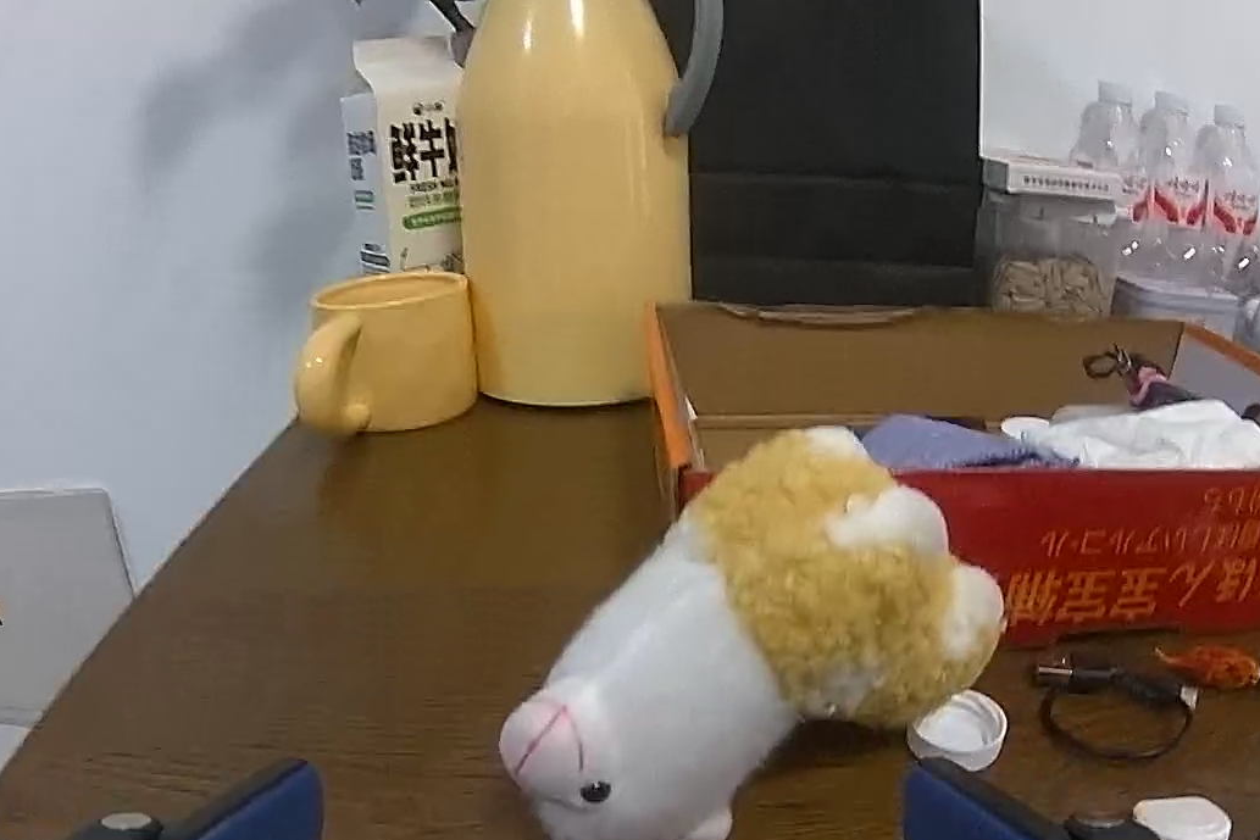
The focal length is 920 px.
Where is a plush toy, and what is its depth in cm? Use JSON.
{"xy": [805, 588], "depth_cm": 18.8}
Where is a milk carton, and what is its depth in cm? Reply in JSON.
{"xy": [399, 115], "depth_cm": 53.1}
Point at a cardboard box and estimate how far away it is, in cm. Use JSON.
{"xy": [1083, 549], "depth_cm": 27.2}
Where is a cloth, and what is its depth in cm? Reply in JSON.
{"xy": [1199, 434], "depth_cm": 31.4}
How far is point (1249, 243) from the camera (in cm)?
64.6
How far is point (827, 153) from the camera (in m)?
0.598
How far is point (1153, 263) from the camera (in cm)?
66.6
